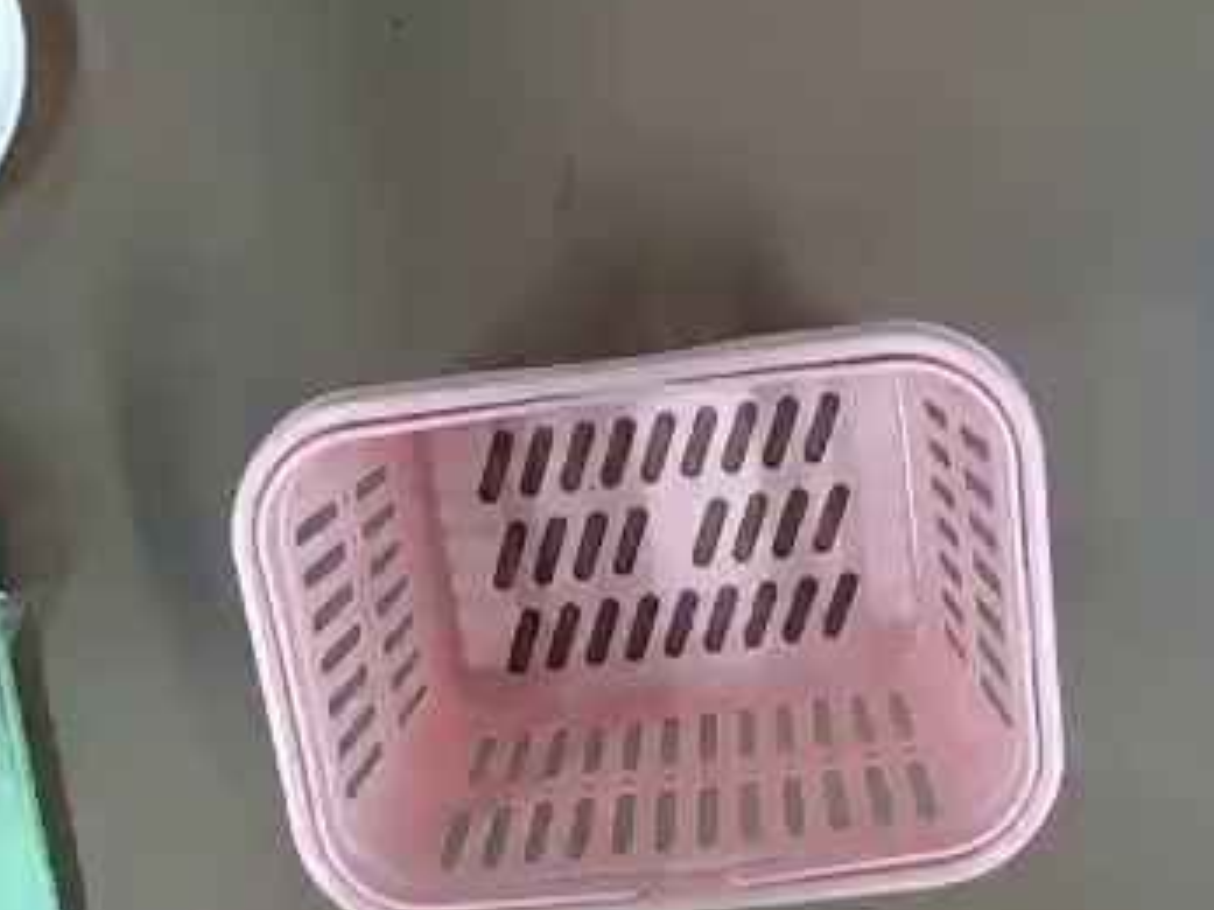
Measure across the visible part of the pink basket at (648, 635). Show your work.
Real size ≈ 27.3 cm
Edge pixels: (263, 686), (1047, 588)
Size in pixels = √((1047 - 263)² + (686 - 588)²) = 790 px
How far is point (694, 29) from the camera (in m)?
0.56
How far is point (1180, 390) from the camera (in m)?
0.59
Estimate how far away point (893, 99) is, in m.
0.57
